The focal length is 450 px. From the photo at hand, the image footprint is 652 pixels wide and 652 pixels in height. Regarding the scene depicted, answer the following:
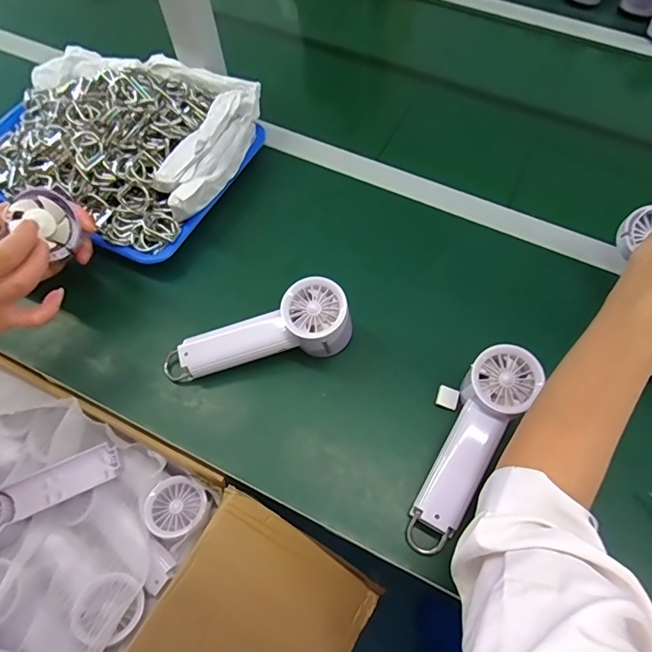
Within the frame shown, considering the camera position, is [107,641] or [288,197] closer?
[107,641]

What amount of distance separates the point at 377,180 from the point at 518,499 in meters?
0.43

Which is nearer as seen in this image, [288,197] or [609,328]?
[609,328]

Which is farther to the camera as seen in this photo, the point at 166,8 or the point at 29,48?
the point at 29,48

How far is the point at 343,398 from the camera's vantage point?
45.0cm

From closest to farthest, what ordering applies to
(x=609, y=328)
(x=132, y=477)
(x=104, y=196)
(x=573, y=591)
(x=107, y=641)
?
(x=573, y=591) → (x=609, y=328) → (x=107, y=641) → (x=132, y=477) → (x=104, y=196)

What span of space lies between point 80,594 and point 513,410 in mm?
451

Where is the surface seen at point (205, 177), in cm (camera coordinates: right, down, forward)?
(-13.2, -16.2, 52.3)

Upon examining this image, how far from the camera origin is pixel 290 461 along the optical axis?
0.42 m

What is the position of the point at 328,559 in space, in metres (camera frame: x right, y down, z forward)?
(0.003, 0.242, 0.446)

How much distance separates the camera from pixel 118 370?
47.3cm

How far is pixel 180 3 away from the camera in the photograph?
53.7 centimetres

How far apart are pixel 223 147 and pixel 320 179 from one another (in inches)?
4.81

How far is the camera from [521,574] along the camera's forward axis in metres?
0.24

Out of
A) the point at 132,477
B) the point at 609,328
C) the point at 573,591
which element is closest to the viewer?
the point at 573,591

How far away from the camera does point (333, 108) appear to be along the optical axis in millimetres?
1084

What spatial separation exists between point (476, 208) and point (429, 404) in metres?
0.27

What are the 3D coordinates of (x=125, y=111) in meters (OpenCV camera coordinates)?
(-0.229, -0.243, 0.553)

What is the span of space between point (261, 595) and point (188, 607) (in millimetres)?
70

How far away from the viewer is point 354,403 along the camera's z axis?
0.45 meters

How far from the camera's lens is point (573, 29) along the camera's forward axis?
2.514ft

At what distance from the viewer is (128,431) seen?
1.510ft

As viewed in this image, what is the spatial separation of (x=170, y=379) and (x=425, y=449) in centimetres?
26.5
